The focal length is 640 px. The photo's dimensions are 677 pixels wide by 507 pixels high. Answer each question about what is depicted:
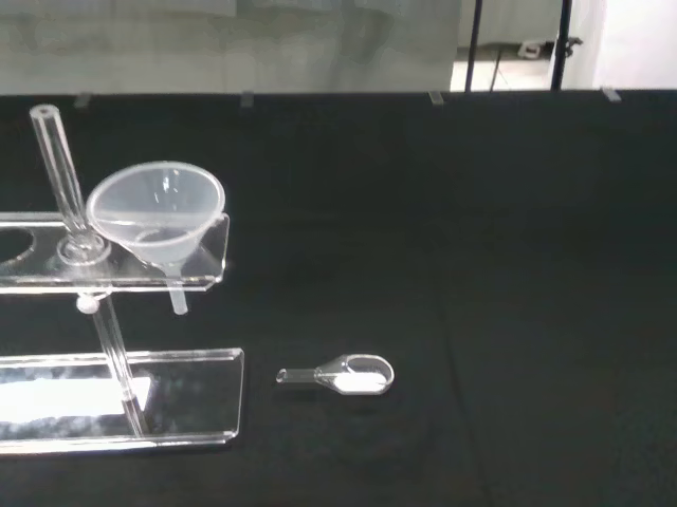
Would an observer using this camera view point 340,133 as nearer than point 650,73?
Yes

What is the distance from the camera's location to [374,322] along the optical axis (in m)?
0.65

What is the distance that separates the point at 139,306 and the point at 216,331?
0.09m

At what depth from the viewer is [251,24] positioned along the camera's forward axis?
3.446 ft

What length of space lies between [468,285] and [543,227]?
148 millimetres

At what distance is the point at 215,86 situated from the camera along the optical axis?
111.2cm

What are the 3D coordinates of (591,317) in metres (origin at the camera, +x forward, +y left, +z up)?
(0.669, -0.257, -0.065)

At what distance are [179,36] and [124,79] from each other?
0.12 meters

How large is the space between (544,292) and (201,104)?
58.1 centimetres

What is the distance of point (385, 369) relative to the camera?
23.28 inches

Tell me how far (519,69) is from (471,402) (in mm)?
2273

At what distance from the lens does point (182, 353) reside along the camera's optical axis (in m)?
0.61

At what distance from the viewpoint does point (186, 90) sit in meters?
1.10

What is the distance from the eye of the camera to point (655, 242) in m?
0.76

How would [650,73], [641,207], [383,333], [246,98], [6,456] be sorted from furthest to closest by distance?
[650,73] > [246,98] > [641,207] > [383,333] > [6,456]

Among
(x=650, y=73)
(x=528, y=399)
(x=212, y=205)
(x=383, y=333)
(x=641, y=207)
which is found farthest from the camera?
(x=650, y=73)

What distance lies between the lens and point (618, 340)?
0.65 meters

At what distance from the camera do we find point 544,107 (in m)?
1.00

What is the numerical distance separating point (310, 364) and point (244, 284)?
13.0 centimetres

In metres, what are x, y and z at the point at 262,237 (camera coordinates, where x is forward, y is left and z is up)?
(0.750, 0.092, 0.020)

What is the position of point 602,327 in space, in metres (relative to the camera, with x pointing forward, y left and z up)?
(0.658, -0.263, -0.074)

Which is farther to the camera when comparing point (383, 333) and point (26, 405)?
point (383, 333)

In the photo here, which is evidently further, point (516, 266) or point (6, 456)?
point (516, 266)
